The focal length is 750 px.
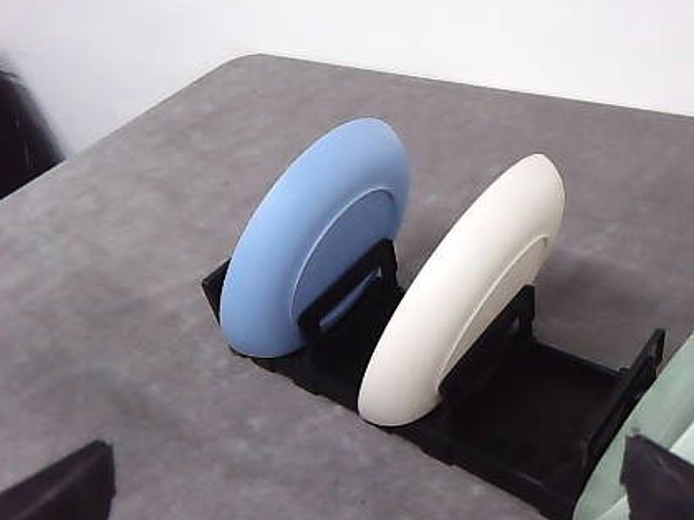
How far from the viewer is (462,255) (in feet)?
1.296

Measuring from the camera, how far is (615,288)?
594 millimetres

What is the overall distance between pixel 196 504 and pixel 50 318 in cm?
30.1

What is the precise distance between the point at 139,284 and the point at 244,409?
0.226 metres

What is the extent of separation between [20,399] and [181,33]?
2.529 feet

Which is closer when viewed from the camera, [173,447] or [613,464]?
[613,464]

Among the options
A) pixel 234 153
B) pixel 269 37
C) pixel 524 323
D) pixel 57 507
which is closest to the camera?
pixel 57 507

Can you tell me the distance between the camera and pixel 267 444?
54.7 centimetres

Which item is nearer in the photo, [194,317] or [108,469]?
[108,469]

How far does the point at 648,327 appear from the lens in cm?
55.5

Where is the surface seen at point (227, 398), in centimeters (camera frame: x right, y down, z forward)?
(-9.5, 11.0, 59.4)

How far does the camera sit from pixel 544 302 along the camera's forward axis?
1.971 feet

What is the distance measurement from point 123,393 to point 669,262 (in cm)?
46.1

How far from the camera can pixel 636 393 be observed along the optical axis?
0.469 metres

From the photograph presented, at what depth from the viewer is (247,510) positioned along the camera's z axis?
50.4 cm

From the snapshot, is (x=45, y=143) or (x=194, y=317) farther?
(x=45, y=143)

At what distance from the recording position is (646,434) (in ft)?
1.504

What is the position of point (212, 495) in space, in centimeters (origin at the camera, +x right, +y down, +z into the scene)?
(-9.3, 16.4, 52.0)

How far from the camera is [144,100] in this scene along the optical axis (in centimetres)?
144.7

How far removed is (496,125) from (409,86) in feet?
0.536

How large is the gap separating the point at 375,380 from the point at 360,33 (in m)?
0.683

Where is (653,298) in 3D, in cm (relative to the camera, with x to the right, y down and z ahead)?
(23.8, 3.0, 57.7)

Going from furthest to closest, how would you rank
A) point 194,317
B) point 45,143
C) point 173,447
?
point 45,143
point 194,317
point 173,447
